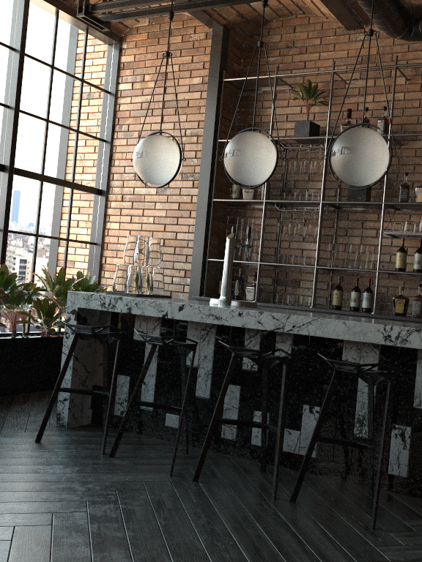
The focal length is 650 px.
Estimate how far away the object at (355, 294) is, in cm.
568.7
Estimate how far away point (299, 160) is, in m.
5.83
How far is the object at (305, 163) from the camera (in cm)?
601.9
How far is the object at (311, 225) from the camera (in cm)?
596.7
